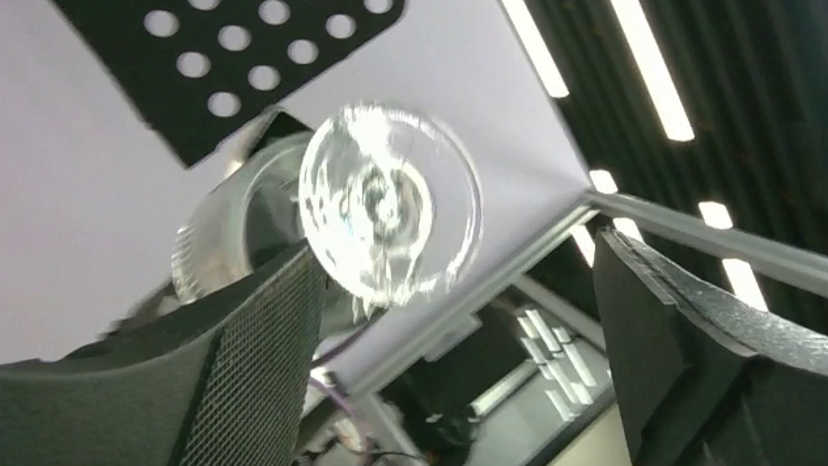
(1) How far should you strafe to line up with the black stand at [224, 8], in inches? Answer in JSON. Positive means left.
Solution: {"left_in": 8.6}
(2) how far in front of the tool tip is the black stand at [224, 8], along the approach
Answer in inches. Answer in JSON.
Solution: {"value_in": 13.9}
